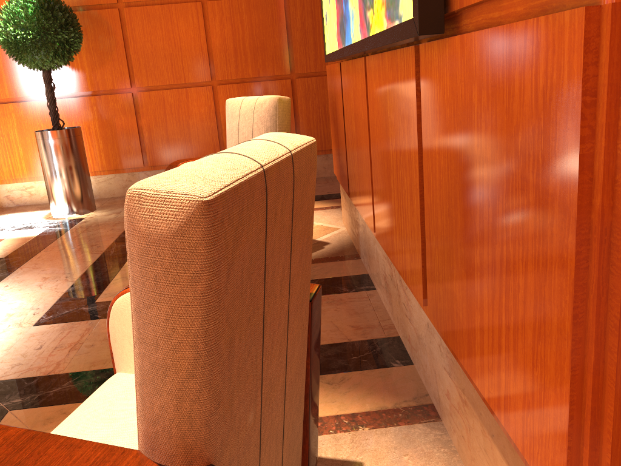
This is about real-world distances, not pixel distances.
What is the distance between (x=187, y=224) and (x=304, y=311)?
58 centimetres

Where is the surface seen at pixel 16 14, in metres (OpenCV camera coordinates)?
(-2.40, -1.60, 4.38)

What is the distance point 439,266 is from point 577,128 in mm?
741

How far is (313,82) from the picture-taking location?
5486 millimetres

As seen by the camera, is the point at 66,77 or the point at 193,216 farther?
the point at 66,77

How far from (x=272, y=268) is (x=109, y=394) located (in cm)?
66

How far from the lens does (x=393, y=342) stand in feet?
7.10

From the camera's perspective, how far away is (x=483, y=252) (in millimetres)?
1073

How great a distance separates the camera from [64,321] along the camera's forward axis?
263 centimetres

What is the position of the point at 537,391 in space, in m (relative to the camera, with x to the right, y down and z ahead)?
(0.37, 0.30, 0.89)

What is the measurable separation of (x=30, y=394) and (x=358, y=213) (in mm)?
1825

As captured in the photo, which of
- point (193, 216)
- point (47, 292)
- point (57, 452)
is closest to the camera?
point (193, 216)

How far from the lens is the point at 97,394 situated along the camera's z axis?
1.30m

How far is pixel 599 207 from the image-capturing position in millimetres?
698

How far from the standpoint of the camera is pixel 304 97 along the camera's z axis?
5515 mm

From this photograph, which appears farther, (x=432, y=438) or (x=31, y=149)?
(x=31, y=149)

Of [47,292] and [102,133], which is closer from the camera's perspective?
[47,292]

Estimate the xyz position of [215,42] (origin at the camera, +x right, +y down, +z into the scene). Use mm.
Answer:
(-941, -1671, 5325)

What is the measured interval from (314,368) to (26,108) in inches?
202

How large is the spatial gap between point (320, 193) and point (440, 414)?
3.40m

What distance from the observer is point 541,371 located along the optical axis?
34.0 inches

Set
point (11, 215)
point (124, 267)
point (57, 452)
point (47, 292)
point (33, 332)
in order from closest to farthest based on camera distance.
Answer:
point (57, 452)
point (33, 332)
point (47, 292)
point (124, 267)
point (11, 215)

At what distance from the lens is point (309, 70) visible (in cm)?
545
